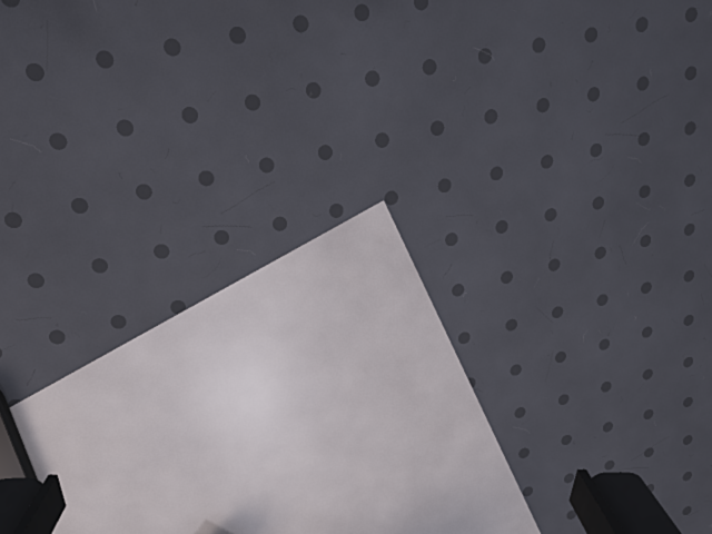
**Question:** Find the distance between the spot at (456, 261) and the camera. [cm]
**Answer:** 31

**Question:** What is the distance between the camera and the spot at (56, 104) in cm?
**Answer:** 23

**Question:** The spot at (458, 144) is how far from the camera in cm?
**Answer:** 29

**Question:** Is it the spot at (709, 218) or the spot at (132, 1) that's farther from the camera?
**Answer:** spot at (709, 218)

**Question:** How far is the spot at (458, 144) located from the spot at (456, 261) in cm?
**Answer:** 7

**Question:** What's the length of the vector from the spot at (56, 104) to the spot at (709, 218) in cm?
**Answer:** 38

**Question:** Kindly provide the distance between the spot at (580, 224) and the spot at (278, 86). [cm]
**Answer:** 19

